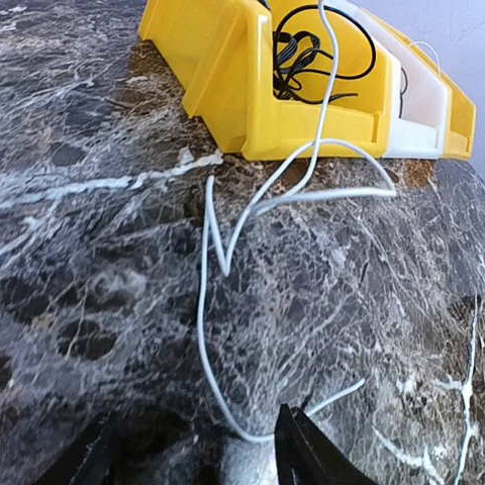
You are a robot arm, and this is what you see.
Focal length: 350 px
1. How much must you move, and which ways, to put your fingers on the outer yellow bin at x=214, y=42? Reply in plain English.
Approximately 0.8 centimeters to the right, 11.6 centimeters up and 11.3 centimeters forward.
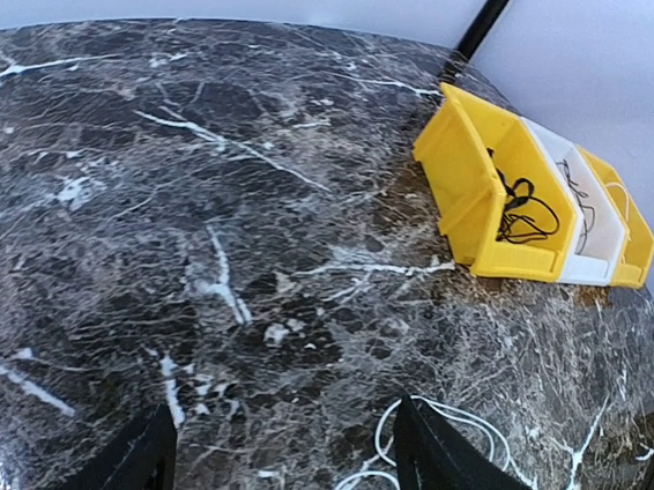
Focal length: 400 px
2. How much must you move, and which ways, to put your fingers on the outer yellow bin at x=467, y=126? Reply in plain English.
Approximately 15.8 centimeters to the right, 3.1 centimeters up and 24.7 centimeters forward.
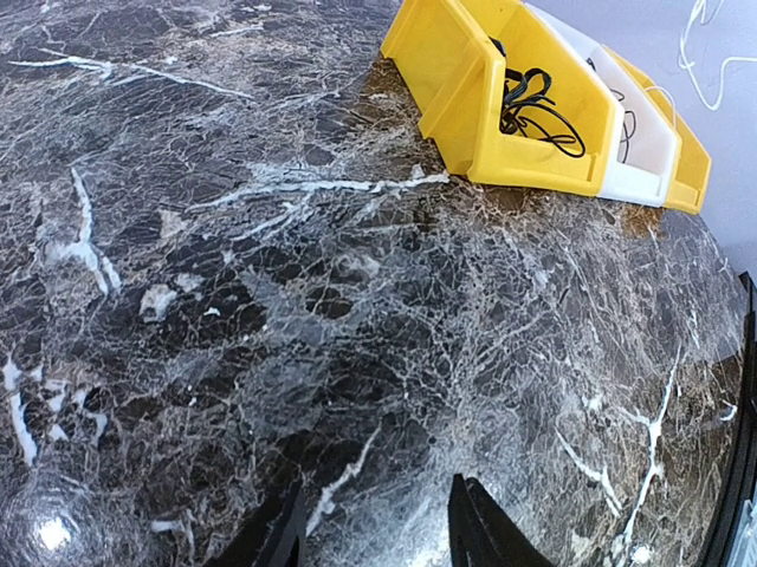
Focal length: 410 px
3. How much must you move, and which ways, to put your fingers on the outer yellow bin at x=445, y=56? Reply in plain English.
Approximately 4.3 centimeters to the right, 12.7 centimeters up and 19.4 centimeters forward.
